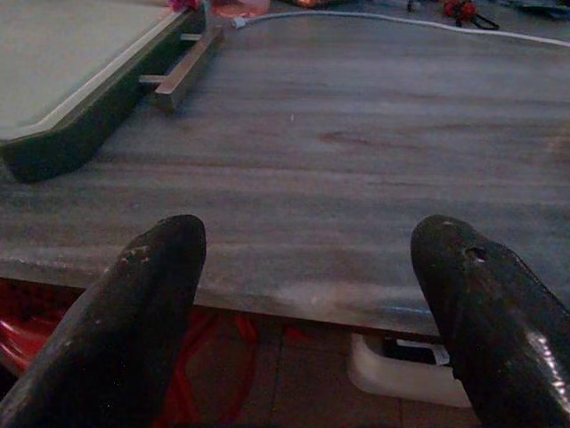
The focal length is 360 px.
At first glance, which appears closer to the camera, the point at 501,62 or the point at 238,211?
the point at 238,211

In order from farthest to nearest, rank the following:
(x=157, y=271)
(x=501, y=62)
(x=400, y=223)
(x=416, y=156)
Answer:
(x=501, y=62) → (x=416, y=156) → (x=400, y=223) → (x=157, y=271)

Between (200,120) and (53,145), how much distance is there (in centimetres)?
8.0

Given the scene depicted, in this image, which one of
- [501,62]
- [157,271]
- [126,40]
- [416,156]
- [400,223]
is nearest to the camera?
[157,271]

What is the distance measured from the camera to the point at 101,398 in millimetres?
56

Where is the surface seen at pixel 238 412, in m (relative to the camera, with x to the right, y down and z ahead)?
(-0.106, 0.416, 0.755)

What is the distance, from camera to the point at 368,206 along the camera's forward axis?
16.6cm

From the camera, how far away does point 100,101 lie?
191mm

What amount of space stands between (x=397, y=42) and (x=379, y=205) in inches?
10.27

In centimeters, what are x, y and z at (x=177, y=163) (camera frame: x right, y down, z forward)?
(-5.7, -2.5, 18.4)

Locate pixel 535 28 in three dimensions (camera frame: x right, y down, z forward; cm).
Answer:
(28.4, -21.2, 41.5)

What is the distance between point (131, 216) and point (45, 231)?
33mm

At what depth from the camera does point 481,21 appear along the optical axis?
0.426 meters

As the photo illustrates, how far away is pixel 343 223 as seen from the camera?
15.7 centimetres

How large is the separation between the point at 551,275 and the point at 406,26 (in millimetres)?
351

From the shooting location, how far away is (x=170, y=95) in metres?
0.214

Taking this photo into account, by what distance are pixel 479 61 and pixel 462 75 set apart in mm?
48

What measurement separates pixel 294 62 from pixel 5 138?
0.214m

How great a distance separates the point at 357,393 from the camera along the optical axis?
78.4cm

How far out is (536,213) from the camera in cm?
16.7

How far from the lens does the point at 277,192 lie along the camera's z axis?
0.171 meters

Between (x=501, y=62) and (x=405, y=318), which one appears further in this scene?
(x=501, y=62)

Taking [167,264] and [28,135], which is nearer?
[167,264]
